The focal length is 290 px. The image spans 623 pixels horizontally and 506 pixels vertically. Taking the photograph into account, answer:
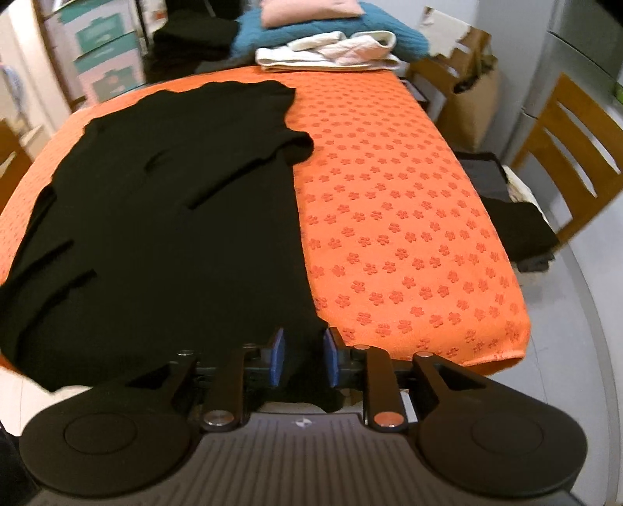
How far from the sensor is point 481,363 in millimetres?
219

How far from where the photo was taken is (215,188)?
0.282 meters

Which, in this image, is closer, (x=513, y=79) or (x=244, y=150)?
(x=244, y=150)

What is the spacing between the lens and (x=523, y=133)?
81.9cm

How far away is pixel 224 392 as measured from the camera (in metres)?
0.068

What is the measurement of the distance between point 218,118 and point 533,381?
1.365 meters

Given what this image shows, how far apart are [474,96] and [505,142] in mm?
412

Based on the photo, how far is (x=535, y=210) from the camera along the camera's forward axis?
1.993 ft

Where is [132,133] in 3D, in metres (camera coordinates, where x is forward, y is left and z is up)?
(0.370, 0.270, 0.211)

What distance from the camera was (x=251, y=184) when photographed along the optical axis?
0.285 m

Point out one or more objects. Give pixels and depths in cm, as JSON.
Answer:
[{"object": "black garment", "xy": [175, 218], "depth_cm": 26.2}]

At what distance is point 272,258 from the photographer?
0.238 m

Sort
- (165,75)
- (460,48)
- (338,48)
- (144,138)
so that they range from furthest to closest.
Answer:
(460,48), (165,75), (338,48), (144,138)

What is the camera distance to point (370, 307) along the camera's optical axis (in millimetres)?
227

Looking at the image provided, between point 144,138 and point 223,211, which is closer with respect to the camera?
point 223,211

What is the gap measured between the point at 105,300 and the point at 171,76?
0.568 metres

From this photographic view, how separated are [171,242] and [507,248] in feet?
2.261

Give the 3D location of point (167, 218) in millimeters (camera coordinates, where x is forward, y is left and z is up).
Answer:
(261, 132, 46)
